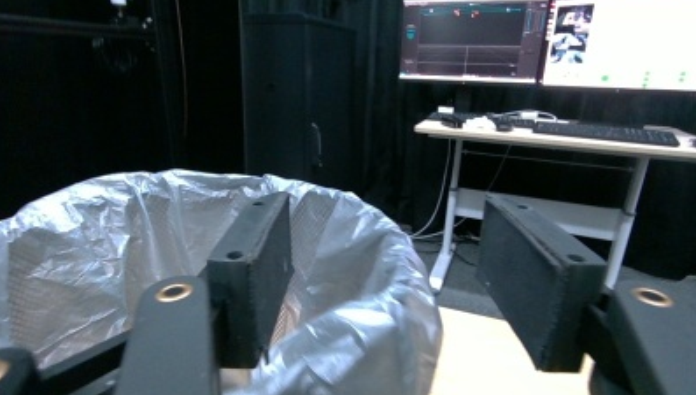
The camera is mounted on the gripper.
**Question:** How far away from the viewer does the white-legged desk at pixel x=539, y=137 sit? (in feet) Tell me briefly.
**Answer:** Maybe 4.2 ft.

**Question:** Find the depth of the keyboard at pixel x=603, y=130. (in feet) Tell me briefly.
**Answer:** Around 4.5 ft.

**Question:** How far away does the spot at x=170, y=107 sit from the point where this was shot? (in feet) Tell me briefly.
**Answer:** That's 4.8 ft.

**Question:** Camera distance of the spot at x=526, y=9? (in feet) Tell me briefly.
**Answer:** The spot at x=526, y=9 sits about 5.0 ft away.

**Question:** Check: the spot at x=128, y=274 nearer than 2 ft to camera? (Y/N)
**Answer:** Y.

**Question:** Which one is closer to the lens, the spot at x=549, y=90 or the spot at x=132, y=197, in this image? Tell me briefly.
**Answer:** Closer: the spot at x=132, y=197

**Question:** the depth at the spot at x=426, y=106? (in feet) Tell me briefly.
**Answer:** Its depth is about 6.6 ft.

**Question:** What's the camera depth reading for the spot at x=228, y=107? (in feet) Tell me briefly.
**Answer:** Around 4.8 ft.

